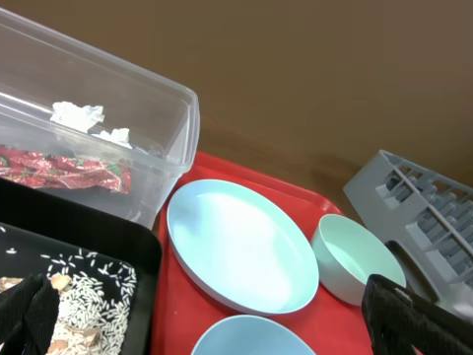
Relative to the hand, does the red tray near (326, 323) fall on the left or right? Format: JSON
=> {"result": "right"}
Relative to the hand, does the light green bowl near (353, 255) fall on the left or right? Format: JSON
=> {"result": "right"}
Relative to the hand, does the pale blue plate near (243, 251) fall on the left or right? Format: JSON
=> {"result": "right"}
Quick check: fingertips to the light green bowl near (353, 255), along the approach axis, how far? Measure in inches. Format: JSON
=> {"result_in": 10.7}
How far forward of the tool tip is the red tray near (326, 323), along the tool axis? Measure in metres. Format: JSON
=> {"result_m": 0.161}
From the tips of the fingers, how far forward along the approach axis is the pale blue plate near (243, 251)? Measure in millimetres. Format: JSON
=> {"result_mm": 218}
